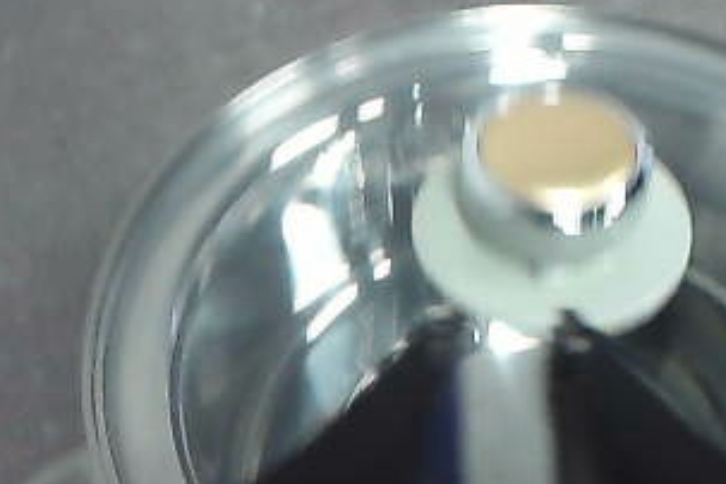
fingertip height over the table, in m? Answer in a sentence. I'd estimate 0.266 metres.
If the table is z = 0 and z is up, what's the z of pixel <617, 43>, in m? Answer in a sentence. Its height is 0.135 metres.
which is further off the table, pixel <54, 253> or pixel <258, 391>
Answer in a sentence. It's pixel <258, 391>.
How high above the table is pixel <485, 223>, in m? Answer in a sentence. It's 0.176 metres up.
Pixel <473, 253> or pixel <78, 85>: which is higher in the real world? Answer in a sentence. Pixel <473, 253> is higher.
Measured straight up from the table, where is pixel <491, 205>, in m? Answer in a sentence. It's 0.183 metres up.
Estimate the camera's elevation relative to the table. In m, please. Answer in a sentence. The camera is at 0.378 metres.
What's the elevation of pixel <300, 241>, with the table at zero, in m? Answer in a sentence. It's 0.102 metres up.
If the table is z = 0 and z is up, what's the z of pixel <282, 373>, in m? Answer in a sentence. Its height is 0.093 metres.
